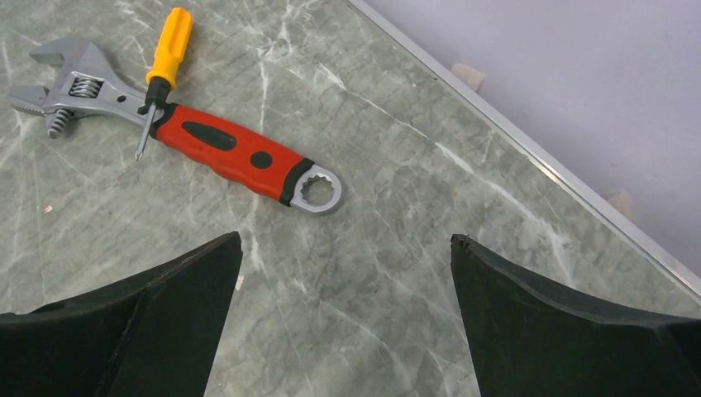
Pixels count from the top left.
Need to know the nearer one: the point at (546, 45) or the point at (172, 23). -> the point at (546, 45)
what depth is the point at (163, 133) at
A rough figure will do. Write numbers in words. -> twenty-three centimetres
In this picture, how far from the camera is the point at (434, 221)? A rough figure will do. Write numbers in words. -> twenty-three centimetres
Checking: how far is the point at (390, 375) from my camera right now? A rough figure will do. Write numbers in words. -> nineteen centimetres
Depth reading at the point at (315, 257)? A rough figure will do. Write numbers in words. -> twenty-one centimetres
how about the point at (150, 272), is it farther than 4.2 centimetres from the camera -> yes
